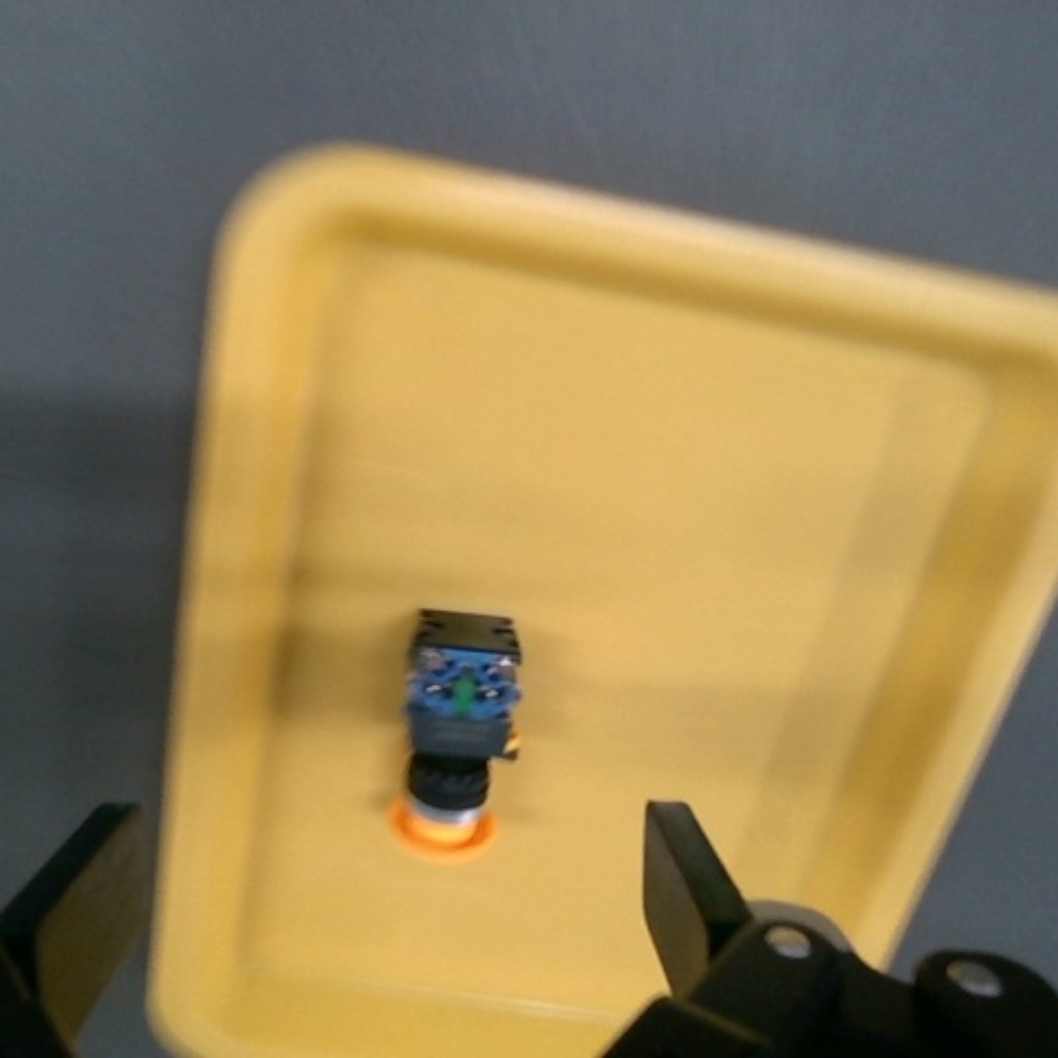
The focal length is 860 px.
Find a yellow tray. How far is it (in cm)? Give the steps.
Location: (715, 463)
Endpoints: (184, 594), (1018, 670)
Apparent size = sqrt((1018 - 184)^2 + (670 - 594)^2) = 837 px
Actual size: about 26.6 cm
Depth = focal length * actual size / apparent size = 860 * 26.6 / 837 = 27.3 cm
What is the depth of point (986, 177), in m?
0.247
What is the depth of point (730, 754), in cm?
30.9
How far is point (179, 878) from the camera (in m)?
0.300
